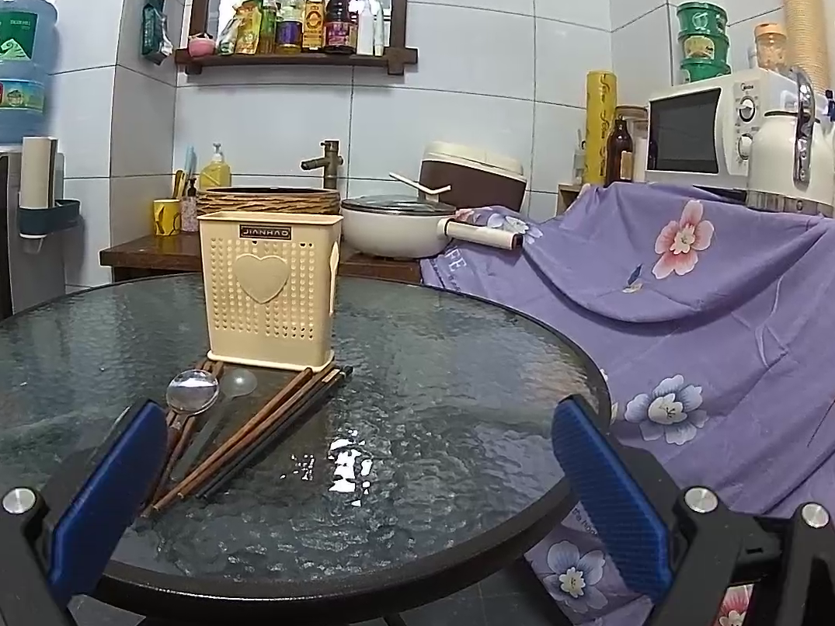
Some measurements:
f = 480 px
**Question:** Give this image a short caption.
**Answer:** Chopsticks and spoons beside a cream holder

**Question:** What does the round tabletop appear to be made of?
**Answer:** It appears to be made of textured glass.

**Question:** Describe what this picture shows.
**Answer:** Between two blue-padded gripper fingers, a round table holds a cream perforated holder, chopsticks and spoons, with a tiled kitchen and a purple floral cloth behind it.

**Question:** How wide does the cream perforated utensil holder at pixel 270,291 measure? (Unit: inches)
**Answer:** Around 5.4 inches

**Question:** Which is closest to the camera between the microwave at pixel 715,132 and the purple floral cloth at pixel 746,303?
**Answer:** The purple floral cloth

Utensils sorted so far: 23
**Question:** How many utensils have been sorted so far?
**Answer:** So far, 23 utensils have been sorted.

